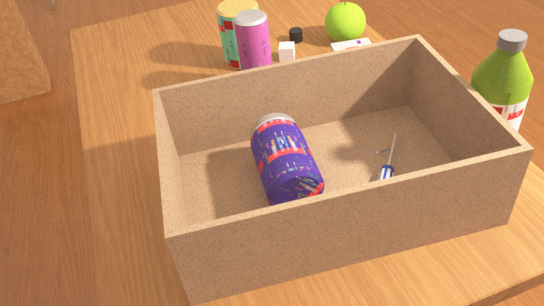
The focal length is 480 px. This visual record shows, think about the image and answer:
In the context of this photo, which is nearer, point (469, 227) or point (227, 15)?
point (469, 227)

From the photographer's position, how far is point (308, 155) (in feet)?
1.961

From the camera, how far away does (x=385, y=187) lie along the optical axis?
478 mm

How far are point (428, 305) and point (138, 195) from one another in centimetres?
39.6

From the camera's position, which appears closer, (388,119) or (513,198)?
(513,198)

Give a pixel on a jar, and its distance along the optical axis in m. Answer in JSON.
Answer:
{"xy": [284, 159], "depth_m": 0.582}

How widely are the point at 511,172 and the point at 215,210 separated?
35.2 centimetres

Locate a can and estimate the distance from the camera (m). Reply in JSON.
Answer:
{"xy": [252, 39], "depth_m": 0.744}

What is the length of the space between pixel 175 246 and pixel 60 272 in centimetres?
107.3

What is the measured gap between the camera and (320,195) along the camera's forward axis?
18.60 inches

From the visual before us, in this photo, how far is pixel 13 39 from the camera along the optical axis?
1.907 m

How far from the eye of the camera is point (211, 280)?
50.9 cm

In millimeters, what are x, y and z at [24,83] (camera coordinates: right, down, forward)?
(-1041, -292, 2030)

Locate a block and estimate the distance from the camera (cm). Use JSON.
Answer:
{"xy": [286, 51], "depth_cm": 87.4}

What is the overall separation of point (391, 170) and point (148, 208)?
1.073 ft

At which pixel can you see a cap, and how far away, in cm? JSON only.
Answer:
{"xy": [295, 34], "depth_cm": 92.4}

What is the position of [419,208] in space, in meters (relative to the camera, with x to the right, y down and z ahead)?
(0.157, 0.059, 0.513)

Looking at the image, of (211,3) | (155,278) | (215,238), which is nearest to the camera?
(215,238)

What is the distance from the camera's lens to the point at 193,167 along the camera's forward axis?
694mm

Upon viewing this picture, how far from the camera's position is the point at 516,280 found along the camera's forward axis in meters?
0.518

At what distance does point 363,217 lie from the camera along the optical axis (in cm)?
50.1
